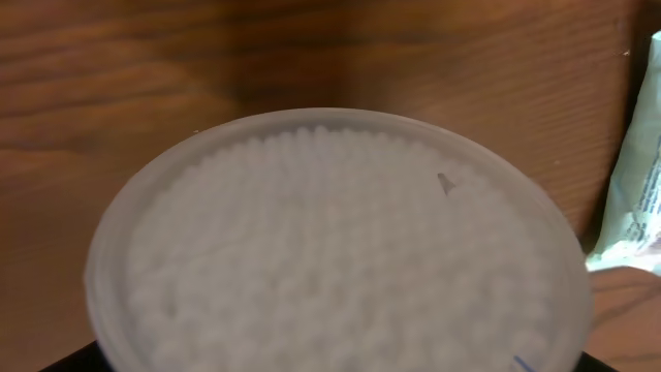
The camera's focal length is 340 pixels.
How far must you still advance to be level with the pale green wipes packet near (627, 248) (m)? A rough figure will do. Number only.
0.07

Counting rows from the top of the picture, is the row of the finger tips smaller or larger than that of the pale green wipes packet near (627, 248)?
larger

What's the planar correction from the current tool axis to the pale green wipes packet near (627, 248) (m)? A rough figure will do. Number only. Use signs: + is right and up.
(+0.15, -0.03)

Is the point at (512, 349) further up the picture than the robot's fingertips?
no

